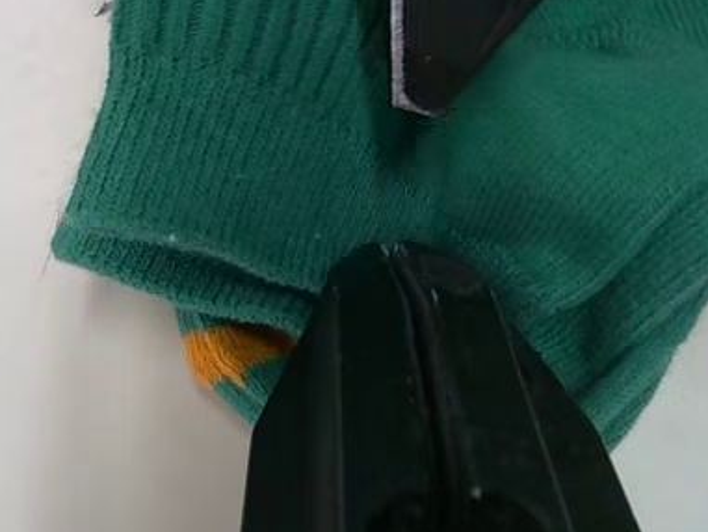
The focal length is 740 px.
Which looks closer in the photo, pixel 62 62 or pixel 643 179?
pixel 643 179

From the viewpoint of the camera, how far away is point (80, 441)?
4.11 inches

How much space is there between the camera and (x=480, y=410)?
0.07 metres

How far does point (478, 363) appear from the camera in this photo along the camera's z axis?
0.07 m

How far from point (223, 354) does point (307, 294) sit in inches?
0.54

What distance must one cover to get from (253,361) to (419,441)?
1.42 inches

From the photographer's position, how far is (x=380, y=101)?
9.5 centimetres

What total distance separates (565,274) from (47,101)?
89mm

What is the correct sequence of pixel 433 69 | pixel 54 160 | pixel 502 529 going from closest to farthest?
pixel 502 529, pixel 433 69, pixel 54 160

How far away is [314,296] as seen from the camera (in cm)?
9.2

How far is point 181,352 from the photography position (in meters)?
0.11

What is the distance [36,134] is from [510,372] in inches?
3.53

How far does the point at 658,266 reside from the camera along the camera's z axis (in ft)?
0.29

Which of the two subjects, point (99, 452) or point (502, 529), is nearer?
point (502, 529)

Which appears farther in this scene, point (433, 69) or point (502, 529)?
point (433, 69)

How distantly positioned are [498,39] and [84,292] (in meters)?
0.07

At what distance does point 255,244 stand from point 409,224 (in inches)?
0.80

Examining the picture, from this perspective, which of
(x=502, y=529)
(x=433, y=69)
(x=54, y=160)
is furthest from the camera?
(x=54, y=160)

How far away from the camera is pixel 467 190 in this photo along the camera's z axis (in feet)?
0.30

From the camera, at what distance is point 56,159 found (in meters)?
0.12

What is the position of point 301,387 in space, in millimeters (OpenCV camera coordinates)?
(-5, 11, 70)

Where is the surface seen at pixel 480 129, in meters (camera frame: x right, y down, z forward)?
(0.016, -0.017, 0.093)

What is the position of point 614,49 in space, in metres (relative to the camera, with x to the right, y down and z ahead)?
(0.037, -0.031, 0.103)
